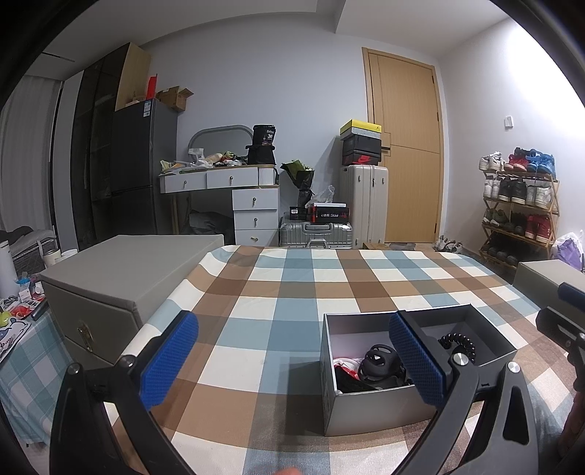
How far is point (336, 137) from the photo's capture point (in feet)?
6.124

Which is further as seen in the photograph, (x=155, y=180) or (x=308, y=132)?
(x=308, y=132)

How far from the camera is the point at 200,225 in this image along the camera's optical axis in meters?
1.767

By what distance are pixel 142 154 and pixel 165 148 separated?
10.90 inches

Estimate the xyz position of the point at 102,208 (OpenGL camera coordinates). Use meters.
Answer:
(-1.840, 0.395, -1.570)

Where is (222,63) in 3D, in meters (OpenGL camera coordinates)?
(-0.707, 1.859, -1.591)

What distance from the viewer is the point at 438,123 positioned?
5.800 ft

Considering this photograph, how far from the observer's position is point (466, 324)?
194 mm

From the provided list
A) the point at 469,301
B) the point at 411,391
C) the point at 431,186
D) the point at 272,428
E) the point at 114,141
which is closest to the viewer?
the point at 411,391

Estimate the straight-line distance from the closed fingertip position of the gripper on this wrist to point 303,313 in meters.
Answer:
0.192

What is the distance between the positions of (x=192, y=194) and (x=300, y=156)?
107.1 cm

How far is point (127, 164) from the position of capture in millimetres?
1414

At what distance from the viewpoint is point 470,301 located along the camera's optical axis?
305mm

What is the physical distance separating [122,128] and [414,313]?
7.344 feet

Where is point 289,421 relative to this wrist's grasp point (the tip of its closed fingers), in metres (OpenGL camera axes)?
(-0.003, -0.109, -0.018)

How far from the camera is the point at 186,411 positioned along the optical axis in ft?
0.477

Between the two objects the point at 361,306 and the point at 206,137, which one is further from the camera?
the point at 206,137

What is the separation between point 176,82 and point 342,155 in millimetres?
1902

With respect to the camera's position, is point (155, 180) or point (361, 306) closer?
point (361, 306)

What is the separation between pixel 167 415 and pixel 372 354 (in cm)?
20.0

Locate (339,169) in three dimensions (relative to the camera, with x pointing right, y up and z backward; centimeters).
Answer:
(42.4, 73.9, -196.3)

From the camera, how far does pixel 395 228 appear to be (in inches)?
84.22

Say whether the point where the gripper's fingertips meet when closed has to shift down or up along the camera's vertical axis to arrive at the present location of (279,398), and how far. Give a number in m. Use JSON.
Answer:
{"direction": "down", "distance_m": 0.101}

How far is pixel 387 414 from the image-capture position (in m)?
0.115

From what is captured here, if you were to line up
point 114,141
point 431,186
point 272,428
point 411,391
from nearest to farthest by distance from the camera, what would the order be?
point 411,391, point 272,428, point 114,141, point 431,186

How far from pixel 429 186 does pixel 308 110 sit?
1.445m

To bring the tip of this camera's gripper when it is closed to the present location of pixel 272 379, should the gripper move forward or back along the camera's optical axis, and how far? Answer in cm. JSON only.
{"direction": "forward", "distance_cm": 6.6}
